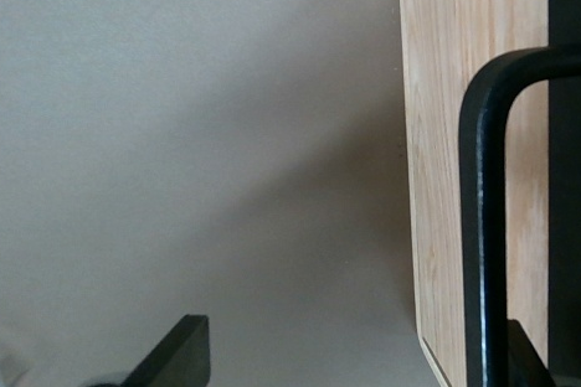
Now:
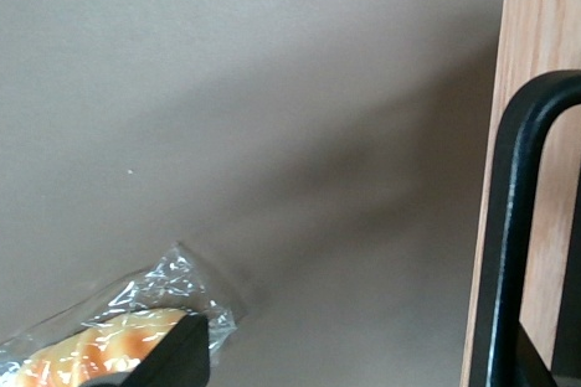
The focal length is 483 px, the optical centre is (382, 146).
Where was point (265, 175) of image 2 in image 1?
[16, 216]
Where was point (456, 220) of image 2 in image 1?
[258, 236]
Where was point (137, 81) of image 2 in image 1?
out of view
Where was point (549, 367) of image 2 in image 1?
on the gripper
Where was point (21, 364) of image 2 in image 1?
out of view
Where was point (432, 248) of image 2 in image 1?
[237, 270]
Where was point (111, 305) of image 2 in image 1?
out of view
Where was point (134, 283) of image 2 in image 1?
out of view
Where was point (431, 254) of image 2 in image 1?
[237, 277]
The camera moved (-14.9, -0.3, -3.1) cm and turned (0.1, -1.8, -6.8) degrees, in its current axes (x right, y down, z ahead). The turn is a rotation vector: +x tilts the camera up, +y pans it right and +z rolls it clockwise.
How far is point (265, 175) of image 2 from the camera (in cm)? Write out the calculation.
Match in image 1: (16, 216)
Lens distortion: small
With the camera's turn undone = (16, 216) rotated by (-0.1, 1.8, 6.8) degrees = (34, 173)
Parallax in x = 34 - 265 = -231 px
Pixels from centre = 34 - 382 = -348 px
Depth = (focal length * move right - pixels from centre * move ahead) / parallax = (483 * (-14.9) - (-348) * (-3.1)) / (-231) = (-7196.7 - 1078.8) / (-231) = -8275.5 / (-231) = 35.8 cm
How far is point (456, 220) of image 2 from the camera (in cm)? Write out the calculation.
Match in image 1: (258, 236)
Lens distortion: small
With the camera's turn undone = (258, 236) rotated by (-0.1, 1.8, 6.8) degrees = (264, 222)
Parallax in x = 264 - 456 = -192 px
Pixels from centre = 264 - 382 = -118 px
Depth = (focal length * move right - pixels from centre * move ahead) / parallax = (483 * (-14.9) - (-118) * (-3.1)) / (-192) = (-7196.7 - 365.8) / (-192) = -7562.5 / (-192) = 39.4 cm
